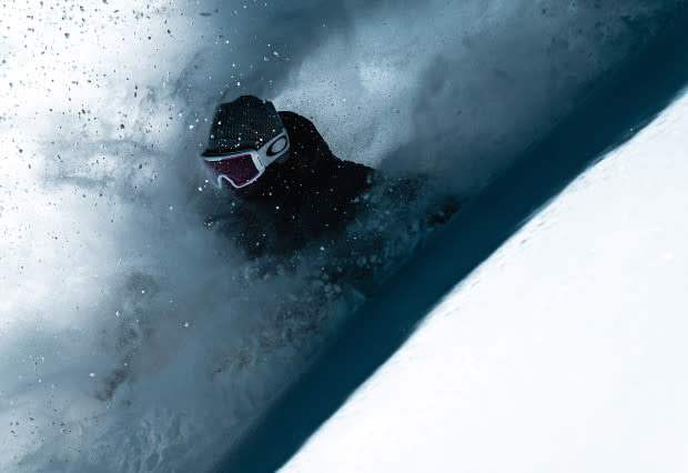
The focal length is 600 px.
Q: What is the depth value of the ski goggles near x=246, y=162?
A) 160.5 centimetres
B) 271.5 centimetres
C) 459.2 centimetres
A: A
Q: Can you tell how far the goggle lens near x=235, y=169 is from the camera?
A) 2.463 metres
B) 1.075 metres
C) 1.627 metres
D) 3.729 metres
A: C
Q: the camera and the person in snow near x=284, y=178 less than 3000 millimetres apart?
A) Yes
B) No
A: A
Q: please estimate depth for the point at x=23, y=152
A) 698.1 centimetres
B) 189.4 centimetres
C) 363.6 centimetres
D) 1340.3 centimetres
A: B
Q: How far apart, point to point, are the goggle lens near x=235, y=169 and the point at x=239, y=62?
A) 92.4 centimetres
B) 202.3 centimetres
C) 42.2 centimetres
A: C
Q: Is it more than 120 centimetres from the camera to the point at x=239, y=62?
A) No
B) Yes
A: B
